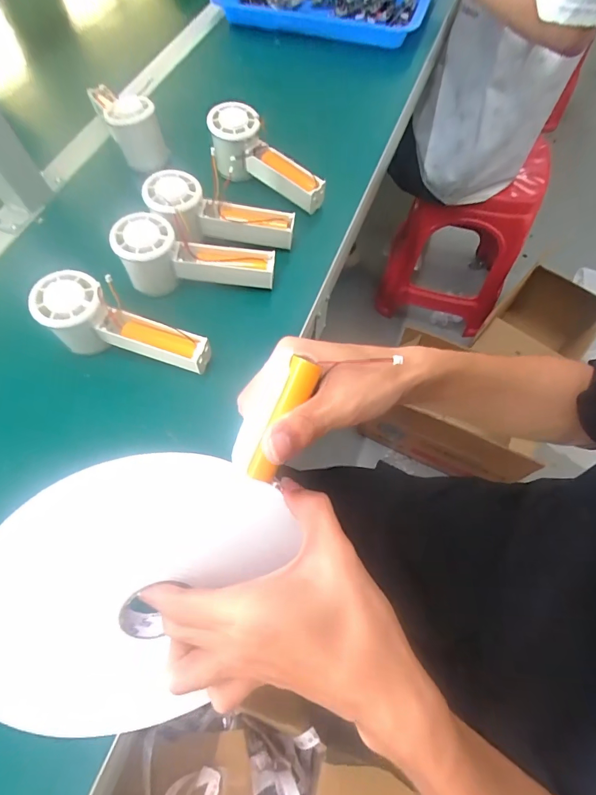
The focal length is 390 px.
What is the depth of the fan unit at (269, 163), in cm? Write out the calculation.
Edge pixels: (210, 109), (314, 213)
Real size ≈ 17.1 cm
Size in the image = √((314 - 210)² + (213 - 109)²) = 147 px
Depth = focal length · real size / size in the image = 390 · 17.1 / 147 = 45.4 cm
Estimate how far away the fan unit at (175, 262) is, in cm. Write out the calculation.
Edge pixels: (109, 236), (272, 288)
Real size ≈ 17.3 cm
Size in the image = √((272 - 109)² + (288 - 236)²) = 171 px
Depth = focal length · real size / size in the image = 390 · 17.3 / 171 = 39.5 cm
